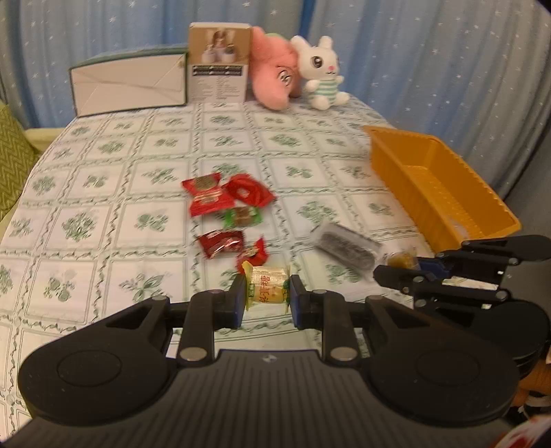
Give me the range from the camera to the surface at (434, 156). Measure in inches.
17.3 inches

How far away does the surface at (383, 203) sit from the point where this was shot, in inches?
13.9 inches

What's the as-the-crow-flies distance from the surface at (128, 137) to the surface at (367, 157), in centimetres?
43.3 centimetres

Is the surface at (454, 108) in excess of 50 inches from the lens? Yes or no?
no

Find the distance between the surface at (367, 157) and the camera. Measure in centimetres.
43.9 centimetres

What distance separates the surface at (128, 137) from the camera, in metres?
0.389 metres

